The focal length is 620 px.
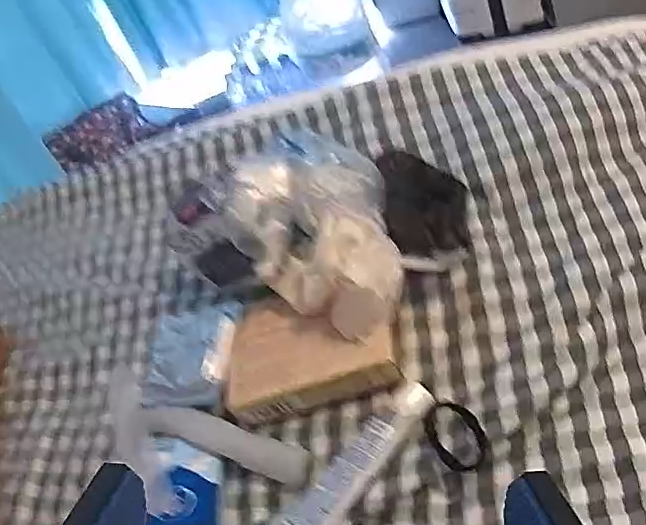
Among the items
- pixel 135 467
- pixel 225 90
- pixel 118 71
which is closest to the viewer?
pixel 135 467

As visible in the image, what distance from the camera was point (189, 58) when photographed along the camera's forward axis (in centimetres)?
217.2

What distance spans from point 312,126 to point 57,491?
0.34 metres

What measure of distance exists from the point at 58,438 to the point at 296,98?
35.3 cm

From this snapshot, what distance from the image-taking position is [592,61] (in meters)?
0.45

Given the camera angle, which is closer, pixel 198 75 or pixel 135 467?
pixel 135 467

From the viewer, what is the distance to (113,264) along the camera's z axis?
0.52 meters

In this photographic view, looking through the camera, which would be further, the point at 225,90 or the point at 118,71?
the point at 118,71

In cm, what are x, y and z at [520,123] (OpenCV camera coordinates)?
(14.2, -10.2, 42.5)

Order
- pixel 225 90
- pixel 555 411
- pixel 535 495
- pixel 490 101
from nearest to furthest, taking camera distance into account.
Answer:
pixel 535 495
pixel 555 411
pixel 490 101
pixel 225 90

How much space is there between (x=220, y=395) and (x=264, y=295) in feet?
0.23

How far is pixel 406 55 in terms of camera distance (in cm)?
177.6

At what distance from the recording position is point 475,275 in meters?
0.38

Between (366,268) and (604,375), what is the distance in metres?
0.14

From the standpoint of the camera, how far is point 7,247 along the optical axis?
59.2 centimetres

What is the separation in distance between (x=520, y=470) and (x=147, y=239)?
14.32 inches

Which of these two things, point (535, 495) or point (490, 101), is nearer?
point (535, 495)

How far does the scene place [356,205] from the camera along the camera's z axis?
391 mm

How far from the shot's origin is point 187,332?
406mm

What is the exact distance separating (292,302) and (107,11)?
2017 millimetres

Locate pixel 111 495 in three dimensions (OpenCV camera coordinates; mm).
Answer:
(-40, 44, 106)

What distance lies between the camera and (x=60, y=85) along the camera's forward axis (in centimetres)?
175.5

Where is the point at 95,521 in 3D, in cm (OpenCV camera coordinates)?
(-4.1, 4.5, 9.7)
